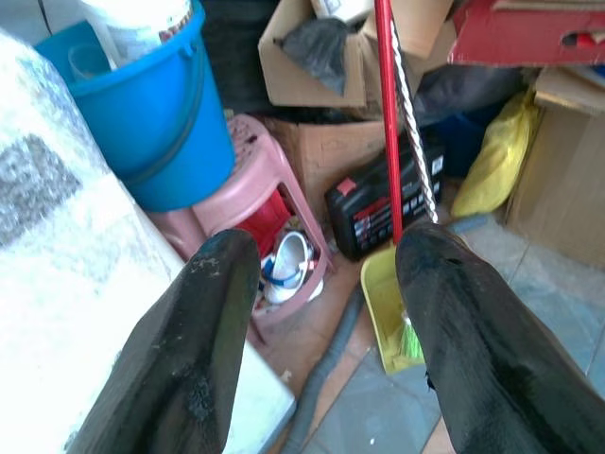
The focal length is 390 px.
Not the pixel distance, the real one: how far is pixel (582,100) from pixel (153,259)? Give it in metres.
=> The distance is about 0.530 metres.
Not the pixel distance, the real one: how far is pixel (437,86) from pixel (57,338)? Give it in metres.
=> The distance is about 0.847 metres.
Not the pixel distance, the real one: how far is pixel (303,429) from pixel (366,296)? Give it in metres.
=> The distance is about 0.311 metres.
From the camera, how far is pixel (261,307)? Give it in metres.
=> Close to 0.907 metres.
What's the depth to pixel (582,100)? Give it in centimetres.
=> Roughly 47.9 centimetres.
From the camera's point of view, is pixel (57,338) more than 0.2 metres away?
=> Yes.
